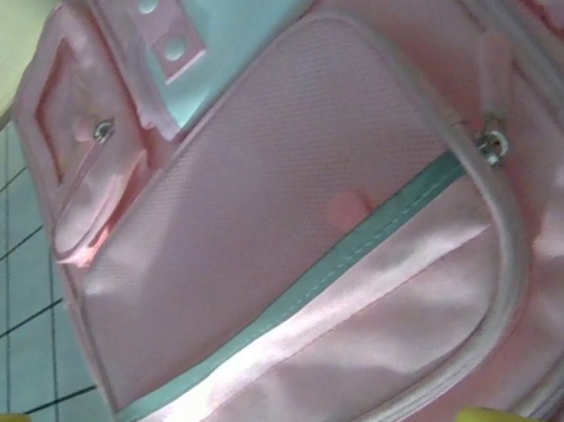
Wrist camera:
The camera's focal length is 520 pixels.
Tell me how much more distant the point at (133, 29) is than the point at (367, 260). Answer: The point at (133, 29) is 8.5 centimeters farther back.
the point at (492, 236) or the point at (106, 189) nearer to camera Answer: The point at (492, 236) is in front.
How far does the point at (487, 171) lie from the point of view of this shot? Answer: Maybe 18.0 centimeters.
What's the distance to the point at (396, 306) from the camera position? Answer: 18.8 centimeters, roughly.
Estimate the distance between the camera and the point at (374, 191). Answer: Approximately 19.3 centimeters.
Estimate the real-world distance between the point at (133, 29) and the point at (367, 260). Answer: My estimate is 18.0 centimeters.
